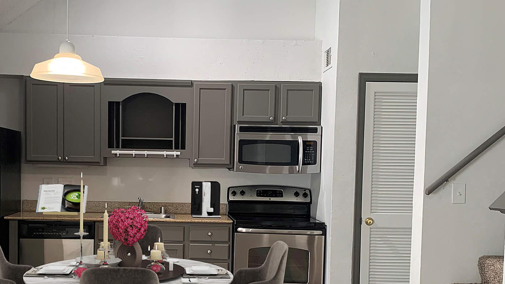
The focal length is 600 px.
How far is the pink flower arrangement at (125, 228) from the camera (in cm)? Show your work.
Edge pixels: (108, 225), (147, 225)
Actual size: about 21.6 cm
Apparent size = 147 - 108 = 39 px
Depth = focal length * actual size / apparent size = 600 * 21.6 / 39 = 332.3 cm
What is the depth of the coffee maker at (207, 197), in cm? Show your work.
Edge pixels: (205, 181), (205, 216)
Actual size: about 32.4 cm
Apparent size = 216 - 181 = 35 px
Depth = focal length * actual size / apparent size = 600 * 32.4 / 35 = 555.4 cm
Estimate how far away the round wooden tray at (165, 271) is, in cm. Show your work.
Edge pixels: (140, 267), (185, 270)
Actual size: about 25.6 cm
Apparent size = sqrt((185 - 140)^2 + (270 - 267)^2) = 45 px
Depth = focal length * actual size / apparent size = 600 * 25.6 / 45 = 341.3 cm
